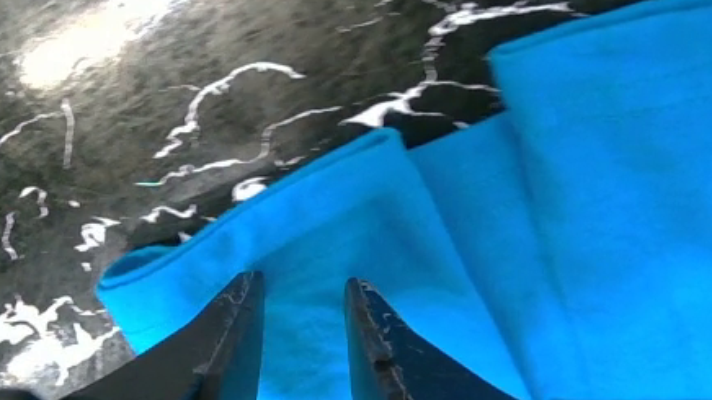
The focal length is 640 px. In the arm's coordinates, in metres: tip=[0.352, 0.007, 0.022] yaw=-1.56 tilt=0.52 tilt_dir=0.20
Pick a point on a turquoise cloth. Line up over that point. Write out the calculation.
Turquoise cloth: pixel (614, 242)
Spot straight below the gripper: (305, 289)
Error right in the image ~ 0.070 m
Error up in the image ~ 0.016 m
Image right, in the arm's axes = (cos(yaw), sin(yaw)) = (cos(-1.56), sin(-1.56)) = (0.011, -1.000)
Image up, in the arm's axes = (-sin(yaw), cos(yaw)) = (1.000, 0.011)
Move = error right * image right + error up * image up = 0.070 * (0.011, -1.000) + 0.016 * (1.000, 0.011) = (0.017, -0.070) m
New position = tip + move = (0.352, 0.007) + (0.017, -0.070) = (0.369, -0.063) m
Distance to move = sqrt(0.017**2 + (-0.070)**2) = 0.072 m
Lined up before moving (within 0.02 m)? 0.072 >= 0.02, so no
